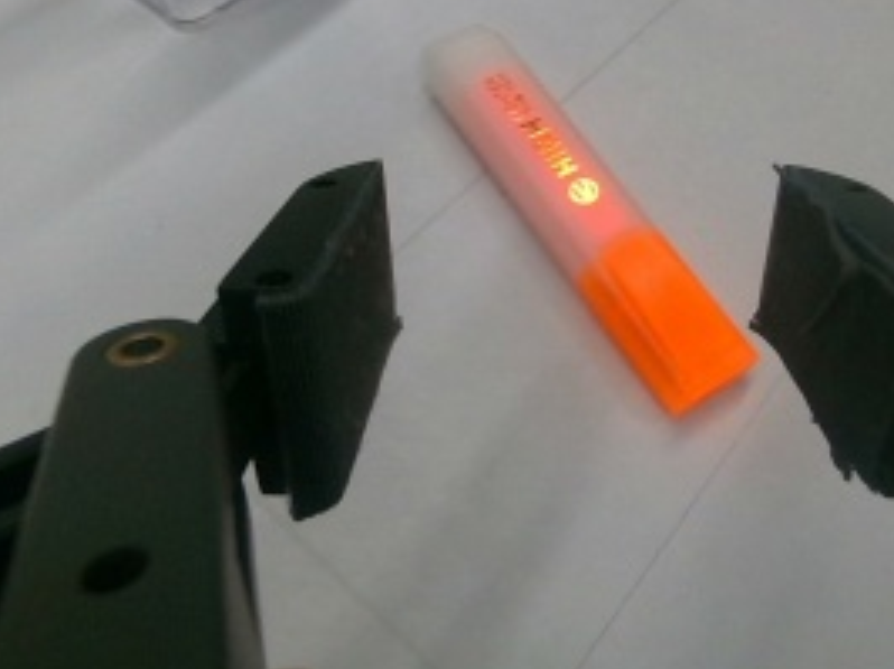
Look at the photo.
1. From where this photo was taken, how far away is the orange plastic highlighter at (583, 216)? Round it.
18 centimeters
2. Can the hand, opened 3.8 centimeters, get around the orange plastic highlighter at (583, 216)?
yes
